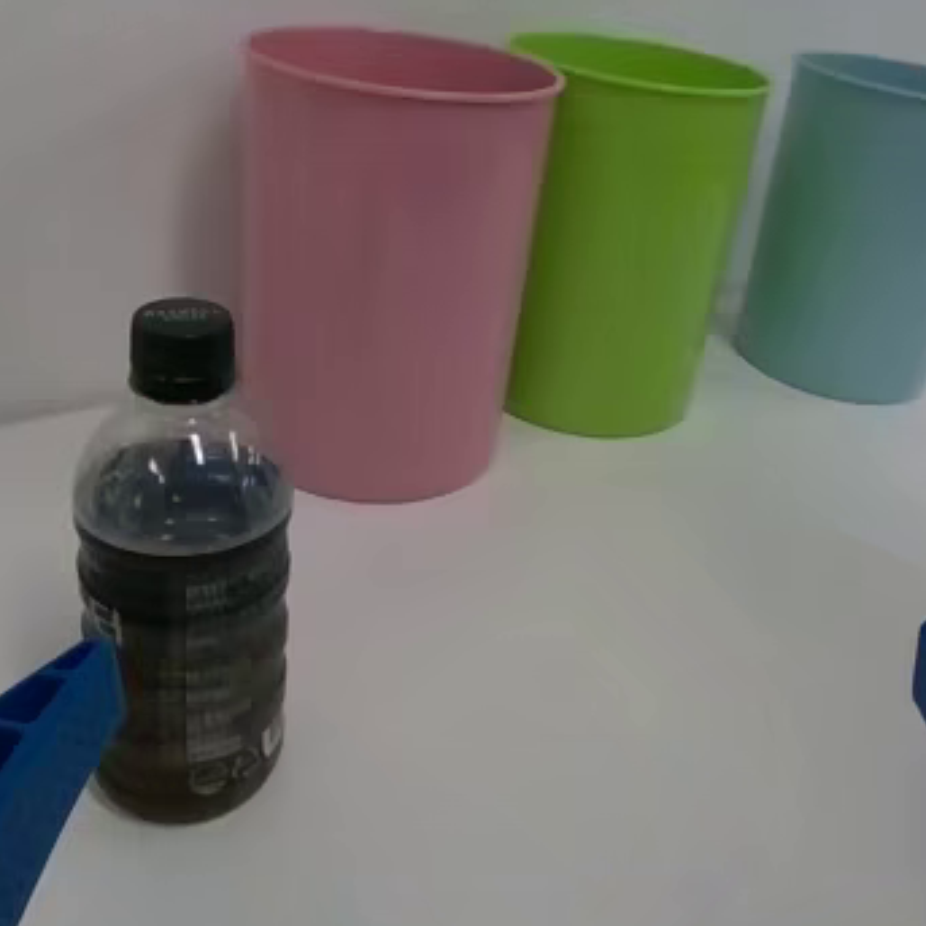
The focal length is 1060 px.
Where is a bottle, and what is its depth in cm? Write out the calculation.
Position in the image: (187, 576)
Opposite edges: (76, 561), (290, 561)
Apparent span = 290 - 76 = 214 px
Actual span: about 6.6 cm
Depth = focal length * actual span / apparent span = 1060 * 6.6 / 214 = 32.7 cm
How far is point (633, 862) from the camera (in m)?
0.374
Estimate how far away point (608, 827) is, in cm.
38.7
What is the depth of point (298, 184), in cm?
49.7
